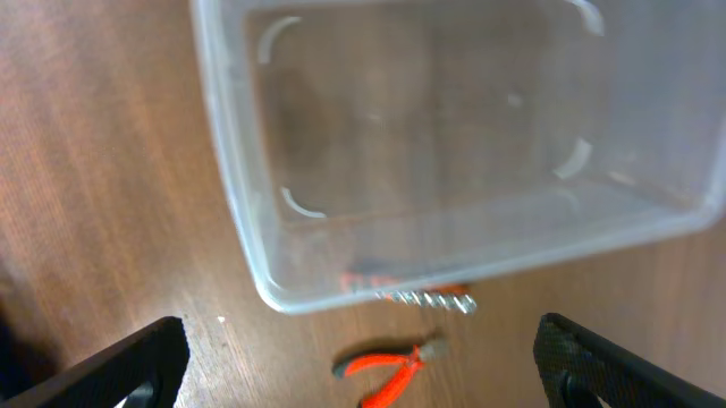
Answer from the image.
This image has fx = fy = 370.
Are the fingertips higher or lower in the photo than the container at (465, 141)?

lower

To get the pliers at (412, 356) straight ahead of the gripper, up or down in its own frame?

down

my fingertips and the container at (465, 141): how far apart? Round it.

25 cm

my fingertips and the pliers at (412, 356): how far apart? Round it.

28 cm

